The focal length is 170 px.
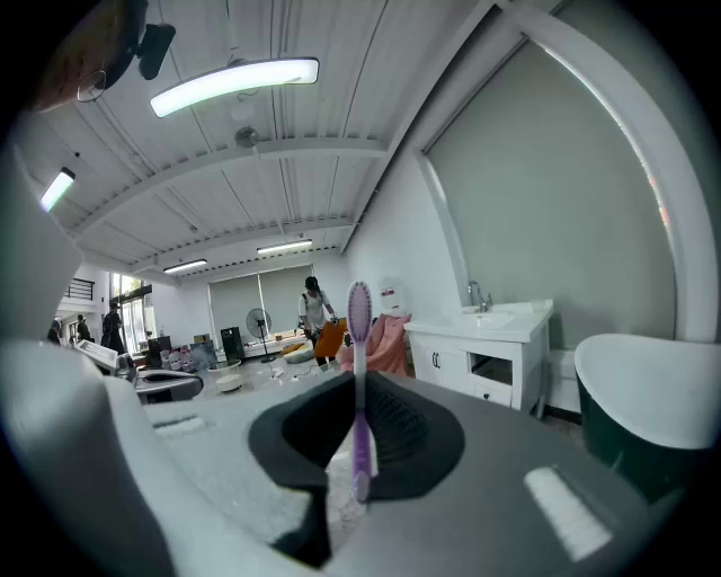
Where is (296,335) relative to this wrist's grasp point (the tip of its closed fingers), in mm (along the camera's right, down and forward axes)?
(-1797, 1250, 4319)

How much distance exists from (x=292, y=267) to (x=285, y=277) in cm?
34.9

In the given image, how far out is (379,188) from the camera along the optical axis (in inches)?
95.28

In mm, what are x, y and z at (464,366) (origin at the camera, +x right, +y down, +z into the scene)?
(624, 482, 895)

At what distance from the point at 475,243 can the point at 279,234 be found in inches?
125.75

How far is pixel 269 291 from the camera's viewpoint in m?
4.434

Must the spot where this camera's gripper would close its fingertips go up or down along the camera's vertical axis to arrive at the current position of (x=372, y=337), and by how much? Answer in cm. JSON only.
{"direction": "down", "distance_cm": 51.4}

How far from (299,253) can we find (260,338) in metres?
2.597

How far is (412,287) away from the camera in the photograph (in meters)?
2.093

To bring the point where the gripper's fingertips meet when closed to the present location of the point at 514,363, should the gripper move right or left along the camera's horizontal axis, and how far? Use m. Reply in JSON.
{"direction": "right", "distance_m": 0.705}

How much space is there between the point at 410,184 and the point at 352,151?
0.754 metres

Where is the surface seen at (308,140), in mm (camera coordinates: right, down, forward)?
(-577, -1570, 1429)

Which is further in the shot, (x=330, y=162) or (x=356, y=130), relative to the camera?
(x=330, y=162)

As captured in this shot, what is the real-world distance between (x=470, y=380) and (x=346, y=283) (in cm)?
432.6

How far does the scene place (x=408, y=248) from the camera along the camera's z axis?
6.701ft

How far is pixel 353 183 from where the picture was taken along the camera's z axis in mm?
2396

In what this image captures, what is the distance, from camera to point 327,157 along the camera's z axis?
1773 millimetres

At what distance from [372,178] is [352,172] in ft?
0.997

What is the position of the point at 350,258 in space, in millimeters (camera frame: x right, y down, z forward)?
(-314, -801, 4591)

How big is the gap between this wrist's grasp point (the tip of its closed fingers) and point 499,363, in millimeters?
1292

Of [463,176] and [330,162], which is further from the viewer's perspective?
[330,162]

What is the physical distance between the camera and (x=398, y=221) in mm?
2142

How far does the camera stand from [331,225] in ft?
10.838

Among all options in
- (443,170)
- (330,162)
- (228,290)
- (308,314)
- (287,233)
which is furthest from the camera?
(228,290)

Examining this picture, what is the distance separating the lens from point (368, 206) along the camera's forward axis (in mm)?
2905

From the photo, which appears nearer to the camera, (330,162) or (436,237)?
(436,237)

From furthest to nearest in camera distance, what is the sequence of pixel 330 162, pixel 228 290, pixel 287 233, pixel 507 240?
pixel 228 290, pixel 287 233, pixel 330 162, pixel 507 240
